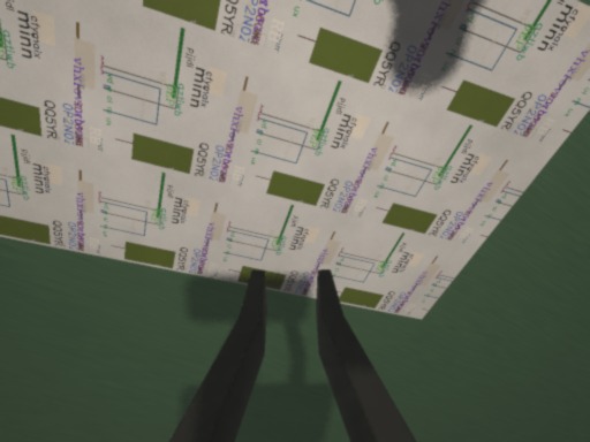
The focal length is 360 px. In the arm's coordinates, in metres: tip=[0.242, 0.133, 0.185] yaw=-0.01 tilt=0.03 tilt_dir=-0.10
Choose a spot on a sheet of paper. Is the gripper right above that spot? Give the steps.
Sheet of paper: at (285, 132)
Spot straight below the gripper: (286, 163)
Gap right in the image: about 0.000 m
Gap up in the image: about 0.017 m
Image right, in the arm's axes = (cos(yaw), sin(yaw)) = (cos(-0.01), sin(-0.01)) = (1.000, -0.010)
Image up, in the arm's axes = (-sin(yaw), cos(yaw)) = (0.010, 1.000)
Move = gap right * image right + gap up * image up = 0.000 * (1.000, -0.010) + 0.017 * (0.010, 1.000) = (0.000, 0.017) m
New position = tip + move = (0.242, 0.133) + (0.000, 0.017) = (0.242, 0.150) m
Distance to move = sqrt(0.000^2 + 0.017^2) = 0.017 m
Lined up (within 0.02 m)? 0.017 < 0.02, so yes
